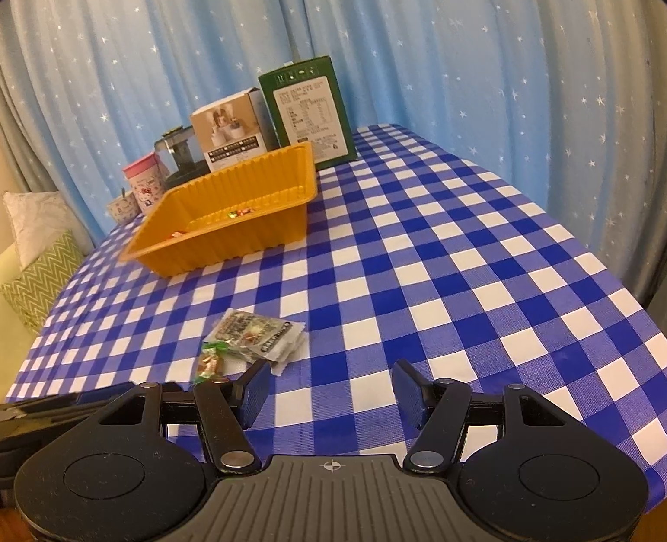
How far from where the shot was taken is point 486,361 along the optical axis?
0.196 m

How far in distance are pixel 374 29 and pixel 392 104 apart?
0.219 metres

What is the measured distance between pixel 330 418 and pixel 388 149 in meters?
0.513

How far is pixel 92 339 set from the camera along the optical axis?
0.341 metres

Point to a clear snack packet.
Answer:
(256, 335)

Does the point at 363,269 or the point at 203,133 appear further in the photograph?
the point at 203,133

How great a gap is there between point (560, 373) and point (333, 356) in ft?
0.544

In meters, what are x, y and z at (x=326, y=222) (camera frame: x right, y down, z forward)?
(-0.009, -0.061, 0.408)

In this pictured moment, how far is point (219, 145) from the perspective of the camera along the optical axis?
23.55 inches

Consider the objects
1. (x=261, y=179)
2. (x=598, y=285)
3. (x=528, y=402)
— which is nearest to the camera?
(x=528, y=402)

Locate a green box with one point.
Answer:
(309, 113)

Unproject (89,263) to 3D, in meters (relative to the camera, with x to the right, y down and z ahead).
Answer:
(-0.539, -0.025, 0.570)

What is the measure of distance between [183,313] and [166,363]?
7.1cm

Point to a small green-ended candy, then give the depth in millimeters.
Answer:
[209, 364], 239 millimeters

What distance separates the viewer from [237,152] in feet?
2.002

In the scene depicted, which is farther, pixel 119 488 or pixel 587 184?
pixel 587 184

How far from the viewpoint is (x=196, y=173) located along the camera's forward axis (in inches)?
26.06

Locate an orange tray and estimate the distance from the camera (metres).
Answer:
(229, 244), 0.375 metres

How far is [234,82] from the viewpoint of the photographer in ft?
2.686

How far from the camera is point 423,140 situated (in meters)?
0.574

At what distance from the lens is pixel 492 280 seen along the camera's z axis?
0.254 metres
